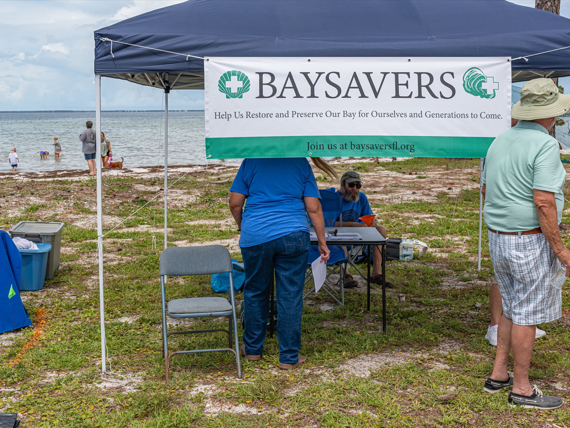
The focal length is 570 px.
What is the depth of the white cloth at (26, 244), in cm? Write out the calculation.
Endpoints: (12, 241), (38, 248)
Physical size ≈ 27.0 cm
Apparent size = √((38 − 12)² + (248 − 241)²) = 27 px
Distance = focal length × physical size / apparent size = 570 × 27.0 / 27 = 570.0 cm
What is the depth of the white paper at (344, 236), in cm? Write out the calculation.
Endpoints: (326, 236), (361, 236)
Physical size ≈ 29.3 cm
Apparent size = 361 − 326 = 35 px
Distance = focal length × physical size / apparent size = 570 × 29.3 / 35 = 477.2 cm
